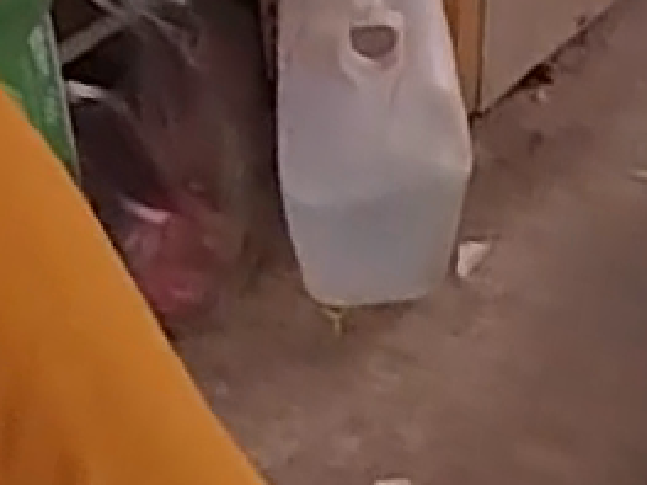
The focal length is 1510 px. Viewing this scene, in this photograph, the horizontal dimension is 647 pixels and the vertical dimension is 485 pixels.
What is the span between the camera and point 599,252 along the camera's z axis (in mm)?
1231

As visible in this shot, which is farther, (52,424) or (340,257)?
(340,257)

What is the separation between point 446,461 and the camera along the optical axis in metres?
1.10

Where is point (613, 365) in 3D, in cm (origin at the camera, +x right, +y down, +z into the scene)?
(22.3, 9.5, 114.9)

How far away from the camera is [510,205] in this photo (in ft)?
4.18

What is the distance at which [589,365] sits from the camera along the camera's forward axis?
1.15 meters

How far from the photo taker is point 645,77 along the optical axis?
134.8cm

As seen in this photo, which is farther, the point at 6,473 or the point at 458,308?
the point at 458,308

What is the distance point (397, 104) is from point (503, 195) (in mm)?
260

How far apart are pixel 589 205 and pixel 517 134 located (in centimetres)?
9.5

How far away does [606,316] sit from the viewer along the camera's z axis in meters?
1.19

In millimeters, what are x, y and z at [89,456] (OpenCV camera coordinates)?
(-40, 36, 260)

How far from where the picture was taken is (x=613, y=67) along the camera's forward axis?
135.5 centimetres

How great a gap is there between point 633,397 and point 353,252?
0.782 feet

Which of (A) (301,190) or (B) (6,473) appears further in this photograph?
(A) (301,190)

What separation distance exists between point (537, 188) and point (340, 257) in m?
0.23

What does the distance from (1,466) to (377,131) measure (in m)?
0.81

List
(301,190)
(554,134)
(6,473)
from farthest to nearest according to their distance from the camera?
(554,134), (301,190), (6,473)

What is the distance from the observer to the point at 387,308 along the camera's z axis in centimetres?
120.0

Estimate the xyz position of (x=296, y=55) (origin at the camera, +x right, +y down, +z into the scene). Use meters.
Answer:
(-0.019, -0.131, 1.071)

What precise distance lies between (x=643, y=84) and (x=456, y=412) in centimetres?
39.4

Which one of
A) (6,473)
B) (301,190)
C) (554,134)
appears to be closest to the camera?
(6,473)

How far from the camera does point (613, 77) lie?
1.34 meters
